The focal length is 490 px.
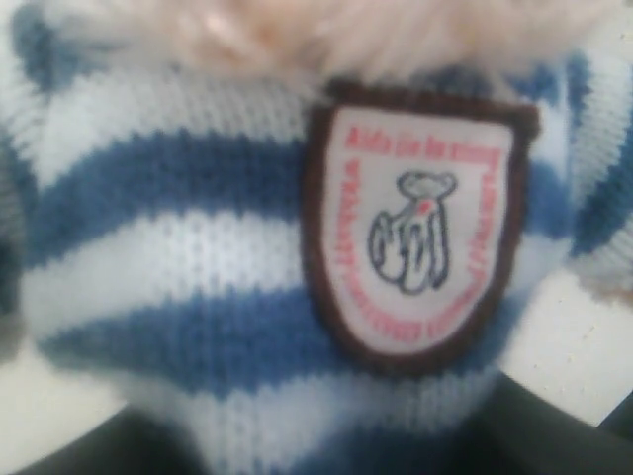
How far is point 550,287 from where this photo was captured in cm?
25.6

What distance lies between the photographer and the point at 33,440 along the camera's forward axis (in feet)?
0.76

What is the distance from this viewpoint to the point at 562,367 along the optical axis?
26.4 cm

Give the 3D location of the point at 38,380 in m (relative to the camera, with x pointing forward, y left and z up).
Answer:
(0.226, 0.127, -0.076)

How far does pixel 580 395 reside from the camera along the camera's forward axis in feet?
0.88

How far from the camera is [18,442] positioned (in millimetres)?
231

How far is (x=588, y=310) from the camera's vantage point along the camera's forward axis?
0.26 m

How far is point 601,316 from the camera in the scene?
10.27 inches

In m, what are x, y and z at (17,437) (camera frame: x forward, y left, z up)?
(0.230, 0.139, -0.104)

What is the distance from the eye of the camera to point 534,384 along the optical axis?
10.48 inches

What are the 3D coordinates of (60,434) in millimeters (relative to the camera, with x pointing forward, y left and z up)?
(233, 120, -104)

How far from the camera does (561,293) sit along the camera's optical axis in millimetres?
257
